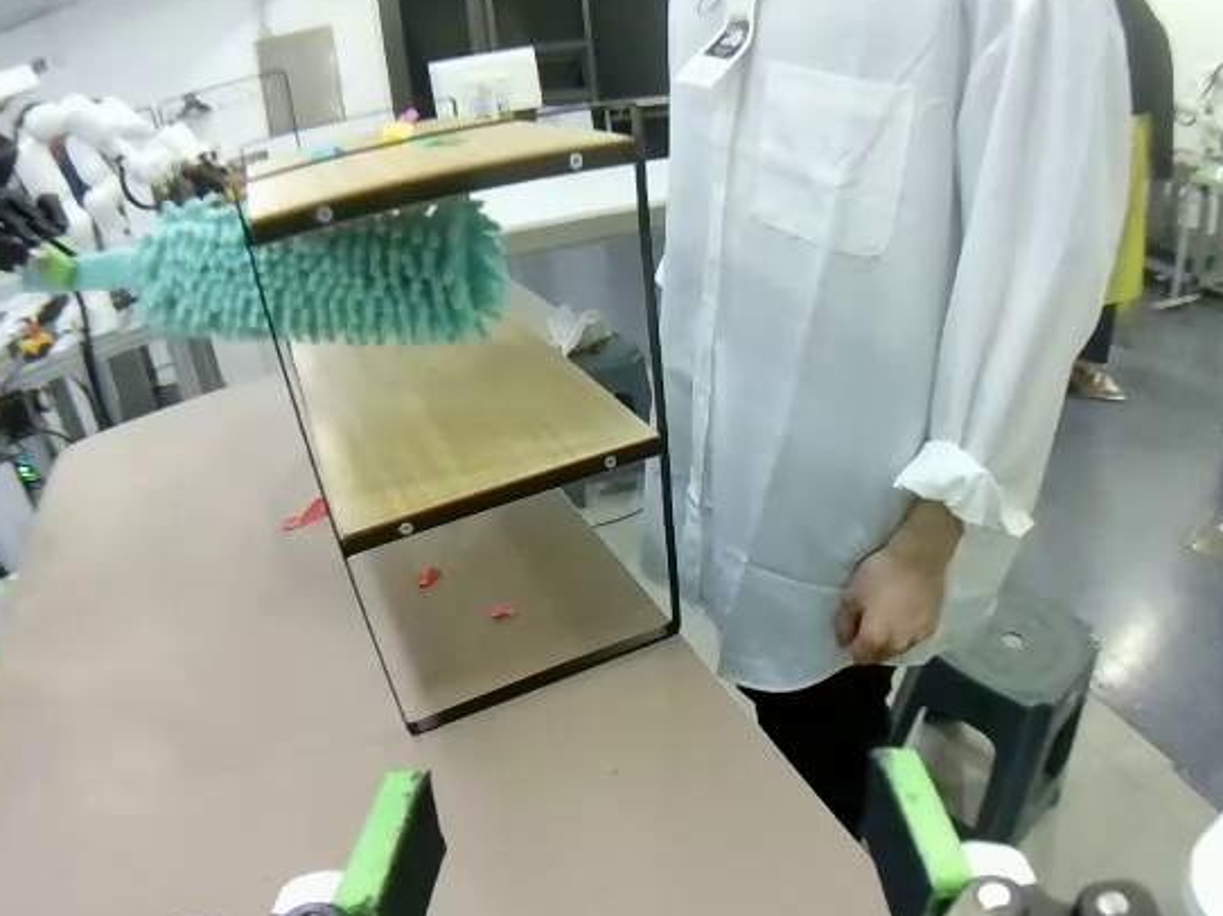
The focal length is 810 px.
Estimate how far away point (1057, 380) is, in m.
0.528
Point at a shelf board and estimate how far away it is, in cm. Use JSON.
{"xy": [429, 434], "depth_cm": 52.7}
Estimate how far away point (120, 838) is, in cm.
45.8
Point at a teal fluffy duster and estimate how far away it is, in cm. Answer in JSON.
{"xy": [416, 276], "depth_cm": 50.1}
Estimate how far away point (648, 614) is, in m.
0.608
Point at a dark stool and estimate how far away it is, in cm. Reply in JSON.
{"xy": [1016, 682], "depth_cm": 108.1}
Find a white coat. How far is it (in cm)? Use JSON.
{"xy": [901, 181], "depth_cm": 50.3}
